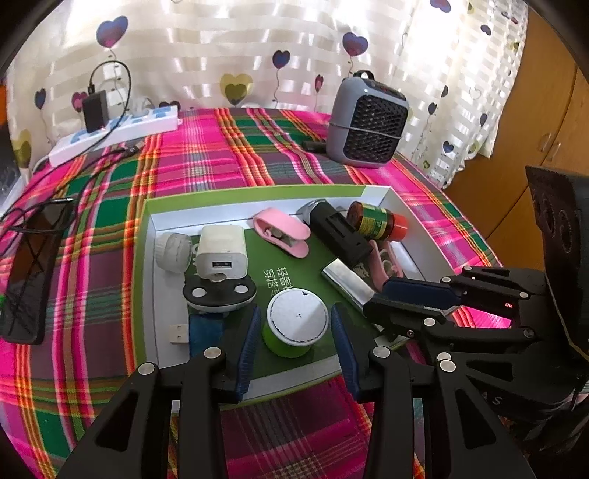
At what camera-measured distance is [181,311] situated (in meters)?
0.133

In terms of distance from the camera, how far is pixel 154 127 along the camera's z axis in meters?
0.271

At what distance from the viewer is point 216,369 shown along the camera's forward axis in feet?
0.231

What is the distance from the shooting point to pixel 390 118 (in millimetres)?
254

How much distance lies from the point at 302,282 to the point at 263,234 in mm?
51

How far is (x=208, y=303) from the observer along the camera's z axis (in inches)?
4.68

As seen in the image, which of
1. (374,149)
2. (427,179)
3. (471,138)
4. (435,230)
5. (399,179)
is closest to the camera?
(435,230)

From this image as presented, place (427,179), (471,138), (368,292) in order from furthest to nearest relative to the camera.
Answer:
(471,138)
(427,179)
(368,292)

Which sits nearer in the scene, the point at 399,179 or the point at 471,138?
the point at 399,179

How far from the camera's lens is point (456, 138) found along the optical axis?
628 millimetres

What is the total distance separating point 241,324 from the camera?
0.322 feet

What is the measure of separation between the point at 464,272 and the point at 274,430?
17.0 cm

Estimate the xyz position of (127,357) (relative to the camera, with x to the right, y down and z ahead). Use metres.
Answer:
(-0.107, 0.068, 0.104)

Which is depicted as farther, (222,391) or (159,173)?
(159,173)

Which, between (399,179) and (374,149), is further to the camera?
(399,179)

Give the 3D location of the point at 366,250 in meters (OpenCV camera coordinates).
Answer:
(0.058, 0.000, 0.177)

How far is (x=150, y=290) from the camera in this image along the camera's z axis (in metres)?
0.129

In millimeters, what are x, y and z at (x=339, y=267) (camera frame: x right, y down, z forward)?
(35, 13, 173)

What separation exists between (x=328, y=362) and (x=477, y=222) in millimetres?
1045

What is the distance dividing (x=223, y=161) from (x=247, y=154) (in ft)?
0.127

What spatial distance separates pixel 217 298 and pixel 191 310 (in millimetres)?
28

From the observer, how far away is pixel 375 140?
27.9 centimetres

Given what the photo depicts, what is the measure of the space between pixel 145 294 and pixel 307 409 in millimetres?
123
